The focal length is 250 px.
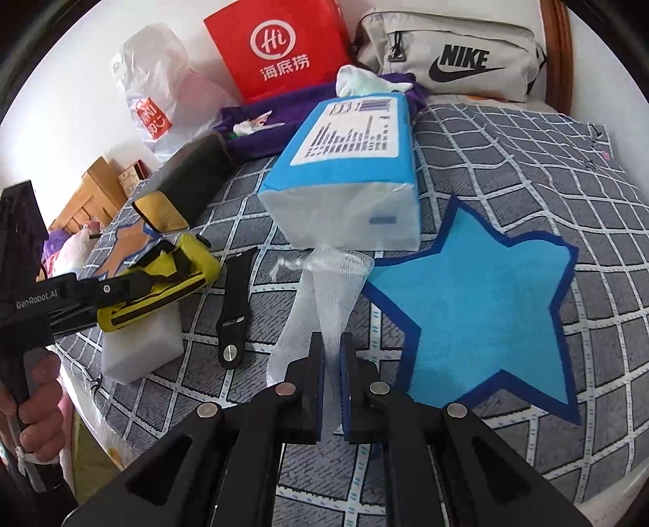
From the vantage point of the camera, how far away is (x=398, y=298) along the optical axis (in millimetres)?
131

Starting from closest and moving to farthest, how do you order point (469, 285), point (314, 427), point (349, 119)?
point (314, 427)
point (469, 285)
point (349, 119)

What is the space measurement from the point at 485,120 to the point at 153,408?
0.455 meters

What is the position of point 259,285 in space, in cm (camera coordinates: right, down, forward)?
(-4.7, 0.7, 16.4)

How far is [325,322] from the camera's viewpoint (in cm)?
13.0

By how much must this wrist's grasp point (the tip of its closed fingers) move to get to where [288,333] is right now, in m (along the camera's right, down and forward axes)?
(-0.024, -0.005, 0.005)

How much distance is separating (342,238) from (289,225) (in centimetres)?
3.4

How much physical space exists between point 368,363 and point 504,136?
29.4 centimetres

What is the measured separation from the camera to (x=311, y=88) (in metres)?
0.359

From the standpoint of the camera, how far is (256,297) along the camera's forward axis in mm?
159

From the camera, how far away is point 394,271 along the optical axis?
14.2 centimetres

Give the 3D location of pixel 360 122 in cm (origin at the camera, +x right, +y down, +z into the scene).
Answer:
(2.2, -10.9, 15.2)

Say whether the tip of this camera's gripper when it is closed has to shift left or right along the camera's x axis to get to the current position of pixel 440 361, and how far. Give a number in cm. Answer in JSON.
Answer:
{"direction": "right", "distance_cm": 5.1}

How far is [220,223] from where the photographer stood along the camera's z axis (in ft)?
0.739

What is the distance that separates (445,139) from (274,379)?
0.267 metres

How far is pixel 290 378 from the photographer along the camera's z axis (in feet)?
0.282

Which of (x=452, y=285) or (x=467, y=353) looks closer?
(x=467, y=353)

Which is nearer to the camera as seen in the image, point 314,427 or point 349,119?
point 314,427

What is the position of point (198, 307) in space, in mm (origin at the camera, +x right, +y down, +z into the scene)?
(-99, 24, 171)

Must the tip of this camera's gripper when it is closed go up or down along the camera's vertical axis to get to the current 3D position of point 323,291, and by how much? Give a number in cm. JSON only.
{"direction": "up", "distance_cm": 2.8}

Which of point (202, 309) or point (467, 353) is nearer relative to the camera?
point (467, 353)

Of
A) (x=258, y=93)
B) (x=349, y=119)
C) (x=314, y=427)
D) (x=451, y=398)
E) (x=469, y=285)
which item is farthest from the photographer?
(x=258, y=93)

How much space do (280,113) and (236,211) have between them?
0.278m

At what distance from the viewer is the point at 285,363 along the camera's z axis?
4.91 inches

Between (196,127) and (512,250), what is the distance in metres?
0.545

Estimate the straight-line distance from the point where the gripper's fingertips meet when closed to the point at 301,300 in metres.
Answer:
0.032

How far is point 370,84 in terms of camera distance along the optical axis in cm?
23.9
